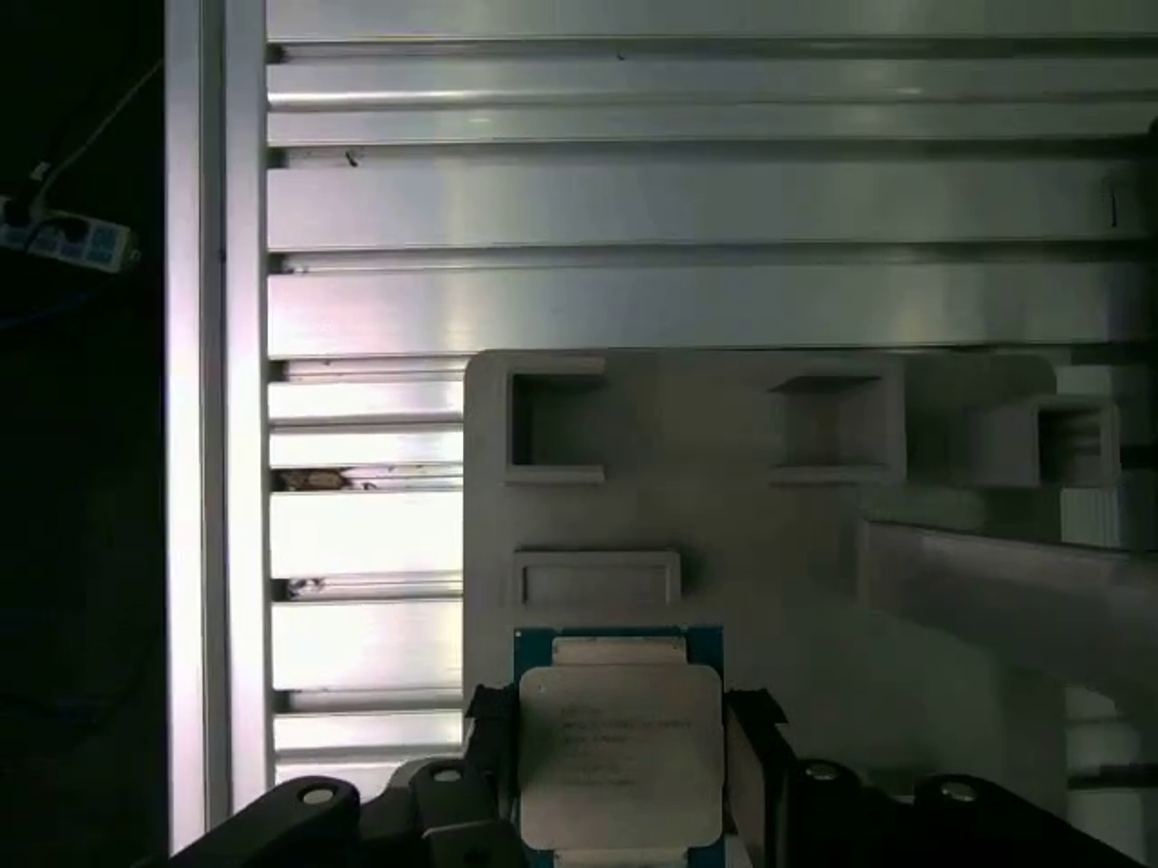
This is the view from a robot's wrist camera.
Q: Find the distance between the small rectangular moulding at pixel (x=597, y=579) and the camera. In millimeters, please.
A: 243 millimeters
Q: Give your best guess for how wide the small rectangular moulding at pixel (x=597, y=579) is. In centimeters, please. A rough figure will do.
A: 2 centimeters
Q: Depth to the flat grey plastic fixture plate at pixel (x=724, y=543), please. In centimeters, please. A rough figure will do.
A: 26 centimeters
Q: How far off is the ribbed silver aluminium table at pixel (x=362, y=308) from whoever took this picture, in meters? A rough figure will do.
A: 0.26 meters
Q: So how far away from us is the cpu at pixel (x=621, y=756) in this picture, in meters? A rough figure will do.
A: 0.14 meters
